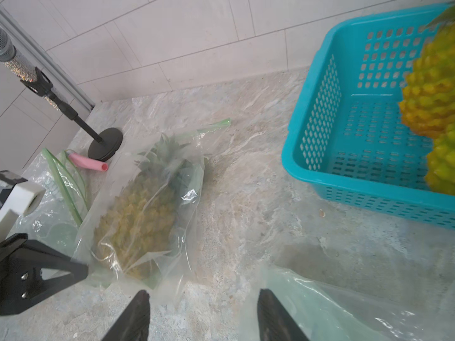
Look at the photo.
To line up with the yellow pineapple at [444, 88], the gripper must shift right.
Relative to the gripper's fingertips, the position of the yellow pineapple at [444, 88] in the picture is higher.
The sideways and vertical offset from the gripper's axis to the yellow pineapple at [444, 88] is 25.6 centimeters to the right and 6.7 centimeters up.
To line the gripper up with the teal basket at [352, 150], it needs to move 22.8 centimeters to the right.
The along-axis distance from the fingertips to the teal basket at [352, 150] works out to 25.1 centimeters.
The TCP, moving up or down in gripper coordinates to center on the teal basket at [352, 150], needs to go 2.2 centimeters down.
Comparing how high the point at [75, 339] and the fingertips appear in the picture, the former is lower.
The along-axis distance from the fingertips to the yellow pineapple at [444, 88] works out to 18.2 centimeters.
